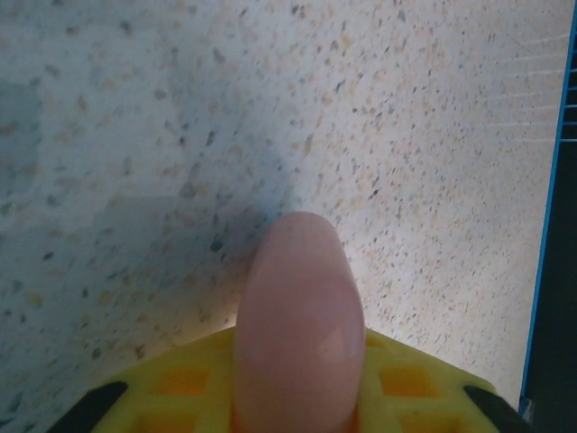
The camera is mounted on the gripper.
For this image, determine the depth of the pink charging case located at [298, 307]. Round it.
Around 6 cm
For this image, determine the depth of pixel [394, 311]. Round it.
Around 17 cm
For this image, determine the depth of pixel [91, 22]. Round it.
Around 7 cm
For this image, determine the depth of pixel [224, 36]. Round it.
Around 9 cm
For this image, determine the depth of pixel [517, 67]. Round it.
Around 24 cm
For this image, determine the depth of pixel [180, 158]. Round it.
Around 8 cm
Say whether pixel [462, 284] is located less than 50 cm from the camera that shot this.
Yes
Estimate the camera's range to pixel [537, 38]. Round it.
Around 26 cm
